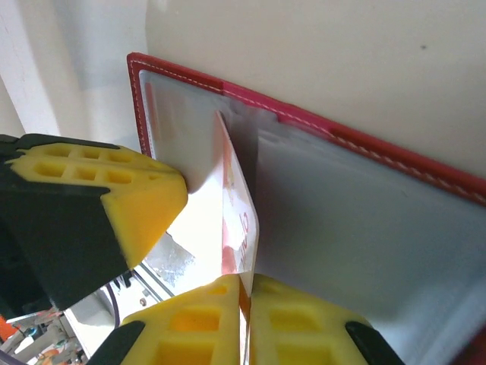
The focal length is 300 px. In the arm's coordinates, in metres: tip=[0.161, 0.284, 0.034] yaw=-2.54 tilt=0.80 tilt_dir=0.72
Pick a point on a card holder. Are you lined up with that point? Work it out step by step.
Card holder: pixel (372, 226)
Spot straight below the gripper: (289, 254)
Error right in the image ≈ 0.024 m
Error up in the image ≈ 0.028 m
Image right, in the arm's axes = (cos(yaw), sin(yaw)) = (cos(-2.54), sin(-2.54)) = (-0.824, -0.566)
Image up, in the arm's axes = (-sin(yaw), cos(yaw)) = (0.566, -0.824)
Move = error right × image right + error up × image up = 0.024 × (-0.824, -0.566) + 0.028 × (0.566, -0.824) = (-0.004, -0.037) m
Goal = tip + move = (0.161, 0.284) + (-0.004, -0.037) = (0.157, 0.247) m
Distance to move = √((-0.004)² + (-0.037)²) = 0.037 m
Lined up (within 0.02 m)? 0.037 ≥ 0.02, so no
